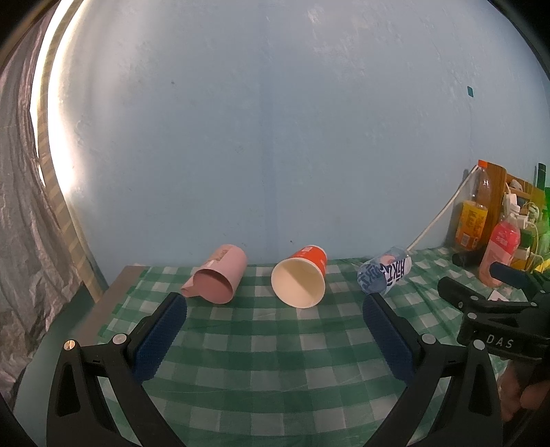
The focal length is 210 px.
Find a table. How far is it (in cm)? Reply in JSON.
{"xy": [275, 361], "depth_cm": 24.0}
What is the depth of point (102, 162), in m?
0.337
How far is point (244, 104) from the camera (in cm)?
32.4
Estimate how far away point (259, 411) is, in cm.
17.2
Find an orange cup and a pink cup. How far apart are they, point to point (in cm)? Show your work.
Orange cup: at (300, 280), depth ≈ 34.6 cm
Pink cup: at (217, 275), depth ≈ 34.5 cm
Gap in the image plane ≈ 14.0 cm
Depth gap = 34.6 - 34.5 = 0.1 cm
Total distance = sqrt(gap in the image plane^2 + depth gap^2) = sqrt(14.0^2 + 0.1^2) = 14.0 cm
